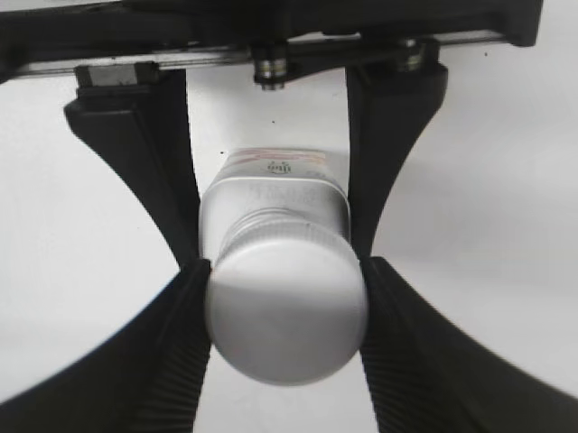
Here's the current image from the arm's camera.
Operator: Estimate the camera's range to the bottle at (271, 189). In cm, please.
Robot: 16.0 centimetres
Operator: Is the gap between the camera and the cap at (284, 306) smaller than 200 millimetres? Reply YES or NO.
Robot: YES
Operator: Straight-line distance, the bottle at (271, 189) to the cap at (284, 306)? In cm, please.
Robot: 6.5 centimetres
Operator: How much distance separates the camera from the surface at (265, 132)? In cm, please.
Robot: 25.0 centimetres
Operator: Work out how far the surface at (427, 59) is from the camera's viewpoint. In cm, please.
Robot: 12.7 centimetres
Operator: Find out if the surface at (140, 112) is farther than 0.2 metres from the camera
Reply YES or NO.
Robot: NO
